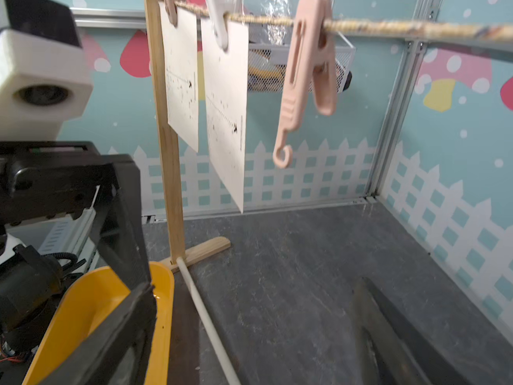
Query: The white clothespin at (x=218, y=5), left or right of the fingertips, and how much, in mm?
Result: In the left-right direction, the white clothespin at (x=218, y=5) is displaced from the claw by 23 mm left.
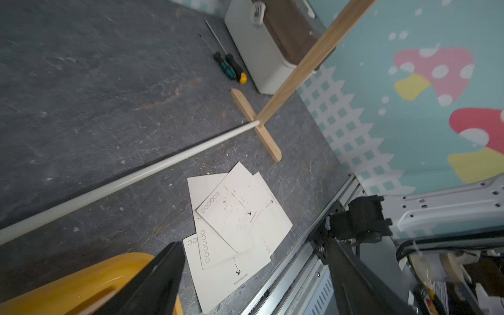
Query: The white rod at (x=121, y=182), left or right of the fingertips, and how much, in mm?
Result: In the left-right direction, the white rod at (x=121, y=182) is displaced from the claw by 186 mm left.
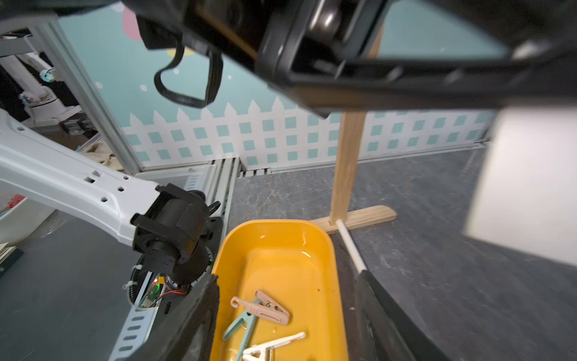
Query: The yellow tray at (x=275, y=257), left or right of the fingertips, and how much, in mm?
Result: In the left-right direction, the yellow tray at (x=275, y=257) is displaced from the claw by 17 mm left.
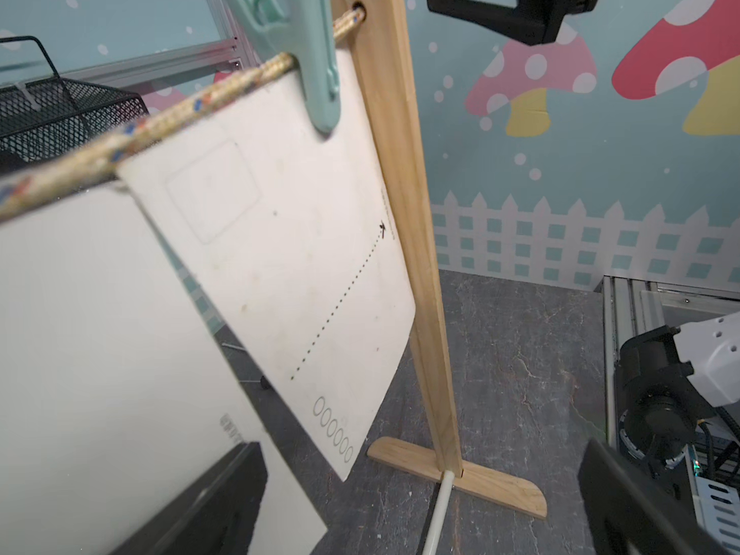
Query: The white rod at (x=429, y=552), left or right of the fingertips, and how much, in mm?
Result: In the left-right direction, the white rod at (x=429, y=552) is displaced from the claw by 11 mm right.
